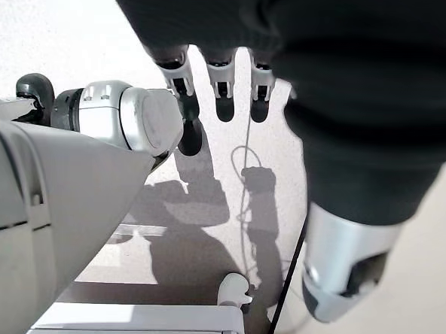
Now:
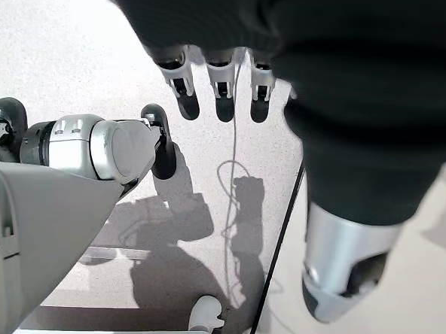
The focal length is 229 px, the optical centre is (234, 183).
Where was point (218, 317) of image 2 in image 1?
[246, 293]
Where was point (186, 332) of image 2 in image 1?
[215, 307]
